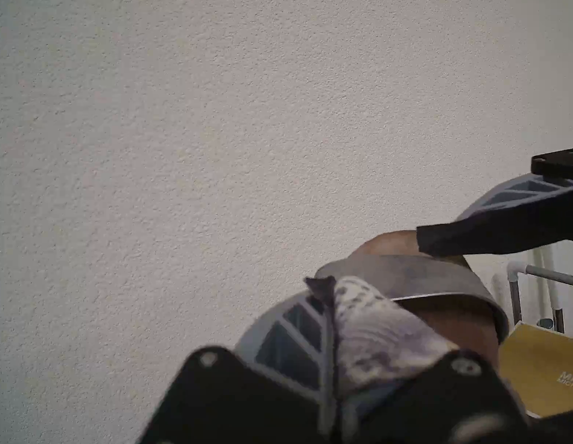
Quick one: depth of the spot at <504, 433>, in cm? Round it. 5 centimeters
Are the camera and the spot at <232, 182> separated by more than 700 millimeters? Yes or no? no
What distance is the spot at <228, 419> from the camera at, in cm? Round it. 7 centimeters
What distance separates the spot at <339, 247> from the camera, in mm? 392 millimeters
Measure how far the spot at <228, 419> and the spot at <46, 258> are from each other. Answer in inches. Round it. 11 inches
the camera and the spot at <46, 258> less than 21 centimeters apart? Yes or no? no
